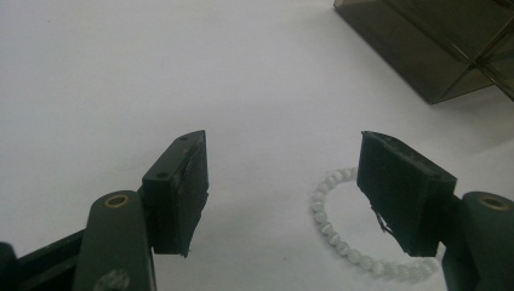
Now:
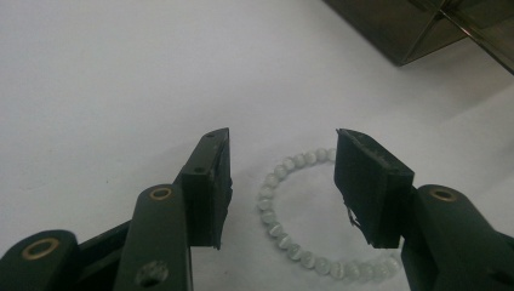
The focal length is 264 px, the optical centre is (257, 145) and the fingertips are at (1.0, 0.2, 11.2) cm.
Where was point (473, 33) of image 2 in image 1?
[499, 82]
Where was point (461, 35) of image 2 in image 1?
[488, 83]
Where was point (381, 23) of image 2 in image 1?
[417, 66]
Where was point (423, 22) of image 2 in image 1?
[457, 70]
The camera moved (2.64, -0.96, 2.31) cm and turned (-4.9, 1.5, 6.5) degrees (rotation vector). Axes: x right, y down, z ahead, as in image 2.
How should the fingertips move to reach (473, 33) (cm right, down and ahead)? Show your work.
Match in image 1: (499, 82)
Lens distortion: small, but the shift is too small to rely on once the turn is undone
Estimated depth ≈ 12.8 cm
Right of the camera = (x - centre x) * depth / focal length = (473 - 257) * 12.8 / 264 = 10.5 cm
Down from the camera = (y - centre y) * depth / focal length = (33 - 145) * 12.8 / 264 = -5.4 cm
Offset = (right, down, depth) - fingertips = (10.5, -5.4, 12.8) - (1.0, 0.2, 11.2) = (9.5, -5.6, 1.6) cm
Between the fingers? no
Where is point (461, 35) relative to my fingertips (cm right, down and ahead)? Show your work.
Match in image 1: (488, 83)
Lens distortion: small
Corrected for the turn = (488, 83) rotated by (4.9, -1.5, -6.5) degrees = (473, 35)
Parallax in x = 473 - 461 = 12 px
Pixels from centre = 473 - 257 = 216 px
Depth = (focal length * move right - pixels from centre * move ahead) / parallax = (264 * 2.64 - 216 * 2.31) / 12 = (696.96 - 498.96) / 12 = 198 / 12 = 16.5 cm
Right of the camera ≈ 12.9 cm
Down from the camera ≈ -7.0 cm
Offset = (right, down, depth) - fingertips = (12.9, -7.0, 16.5) - (1.0, 0.2, 11.2) = (11.9, -7.2, 5.3) cm
Between the fingers? no
